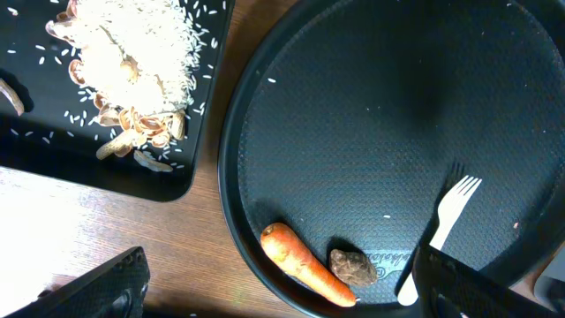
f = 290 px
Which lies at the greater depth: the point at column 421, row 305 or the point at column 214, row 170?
The point at column 214, row 170.
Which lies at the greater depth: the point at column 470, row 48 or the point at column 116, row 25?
The point at column 470, row 48.
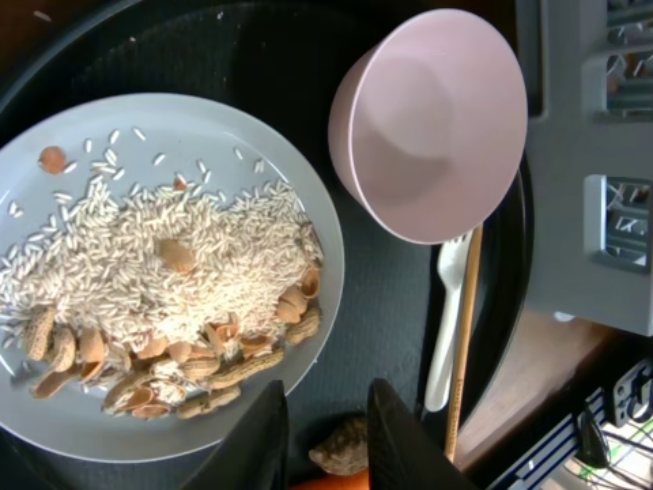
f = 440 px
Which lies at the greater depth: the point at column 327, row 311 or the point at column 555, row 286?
The point at column 555, row 286.
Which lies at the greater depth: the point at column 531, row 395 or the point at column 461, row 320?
The point at column 531, row 395.
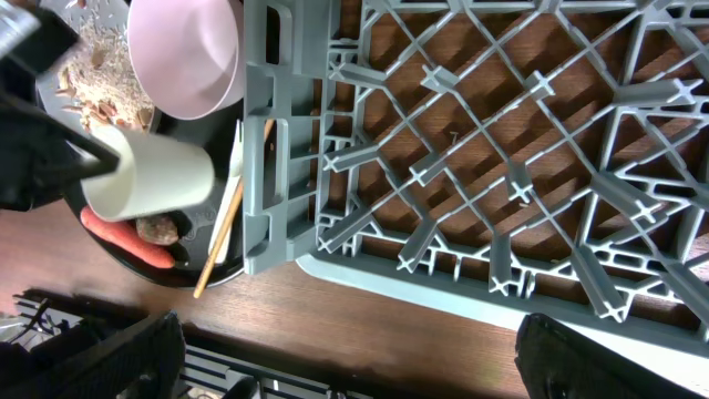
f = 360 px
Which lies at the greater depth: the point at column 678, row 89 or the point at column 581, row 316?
The point at column 581, row 316.
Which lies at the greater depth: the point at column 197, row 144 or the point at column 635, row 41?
The point at column 197, row 144.
